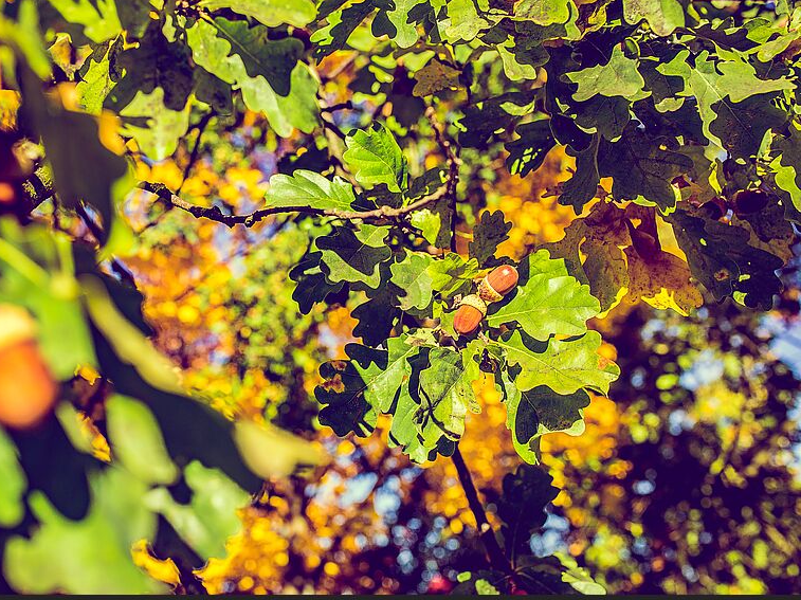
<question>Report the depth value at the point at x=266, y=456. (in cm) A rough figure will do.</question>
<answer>About 32 cm.</answer>
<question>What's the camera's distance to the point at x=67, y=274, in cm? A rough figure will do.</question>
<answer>About 31 cm.</answer>
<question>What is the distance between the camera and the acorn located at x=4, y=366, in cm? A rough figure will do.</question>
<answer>About 30 cm.</answer>
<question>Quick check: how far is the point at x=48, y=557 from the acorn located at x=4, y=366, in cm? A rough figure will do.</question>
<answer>About 5 cm.</answer>
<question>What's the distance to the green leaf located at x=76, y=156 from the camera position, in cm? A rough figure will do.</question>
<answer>About 31 cm.</answer>
